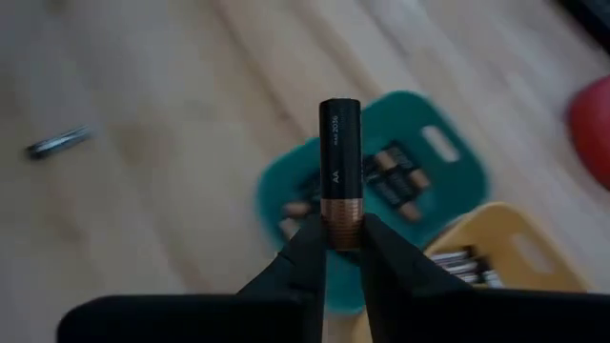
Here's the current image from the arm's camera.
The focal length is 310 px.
Operator: Quick one: depth of the point at (x=83, y=161)? Tell me briefly.
Robot: 23.8 cm or so.
Operator: Let me check the distance from the yellow bin at (x=504, y=252) to the teal bin at (x=376, y=191). Tell me briefly.
Robot: Just about 10.6 cm.
Operator: Figure out whether the teal bin at (x=376, y=191) or the battery at (x=340, y=163) is nearer the camera. Tell me briefly.
Robot: It's the battery.
Operator: What's the camera depth reading for the yellow bin at (x=504, y=252)? Tell me briefly.
Robot: 23.3 cm, roughly.
Operator: quick check: the point at (x=405, y=265) or the point at (x=339, y=69) closer to cam? Tell me briefly.
Robot: Closer: the point at (x=405, y=265)
Operator: Check which of the point at (x=481, y=55) and the point at (x=206, y=193) is farther from the camera. Tell me briefly.
Robot: It's the point at (x=481, y=55).
Operator: How much farther off is the point at (x=219, y=190) than the point at (x=264, y=173)? Tell me briefly.
Robot: About 5.4 cm further away.
